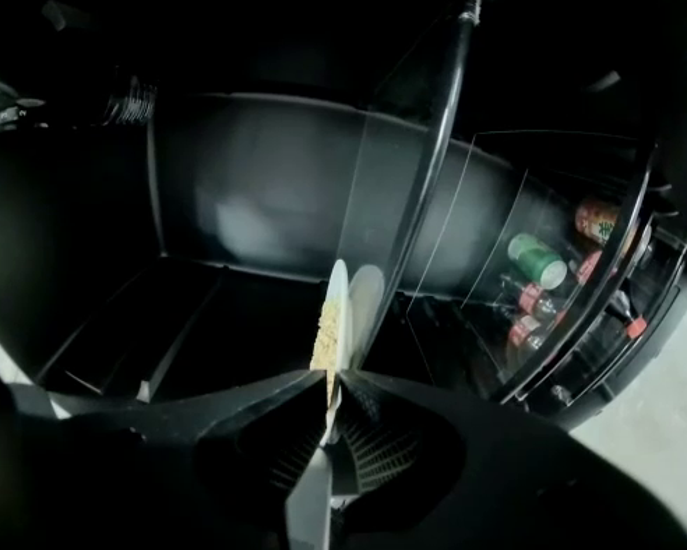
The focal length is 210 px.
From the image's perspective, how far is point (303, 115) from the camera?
241 millimetres

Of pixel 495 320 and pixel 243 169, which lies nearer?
pixel 243 169

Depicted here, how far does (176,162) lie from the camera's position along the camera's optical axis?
9.89 inches

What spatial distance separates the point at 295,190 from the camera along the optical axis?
0.291 m

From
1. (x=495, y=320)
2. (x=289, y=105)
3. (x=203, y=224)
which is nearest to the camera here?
(x=289, y=105)

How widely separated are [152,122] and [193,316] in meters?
0.317

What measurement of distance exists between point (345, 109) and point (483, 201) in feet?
0.873

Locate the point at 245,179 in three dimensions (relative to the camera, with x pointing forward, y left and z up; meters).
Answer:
(0.277, 0.144, 0.142)

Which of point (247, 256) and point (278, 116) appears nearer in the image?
point (278, 116)

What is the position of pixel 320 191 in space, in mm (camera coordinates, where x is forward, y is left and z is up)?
(295, 33, 122)

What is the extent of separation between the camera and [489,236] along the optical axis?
1.149 feet

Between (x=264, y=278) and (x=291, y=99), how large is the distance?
276 millimetres

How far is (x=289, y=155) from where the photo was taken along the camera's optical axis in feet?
0.874

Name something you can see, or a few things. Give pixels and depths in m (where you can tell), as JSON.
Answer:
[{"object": "plate", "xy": [340, 281]}, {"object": "glass shelf", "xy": [416, 194]}, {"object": "fridge", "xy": [257, 208], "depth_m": 0.300}]

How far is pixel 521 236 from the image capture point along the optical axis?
0.343 m

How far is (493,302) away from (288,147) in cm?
50.3

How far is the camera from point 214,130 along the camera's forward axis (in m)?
0.237

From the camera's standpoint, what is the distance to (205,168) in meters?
0.262
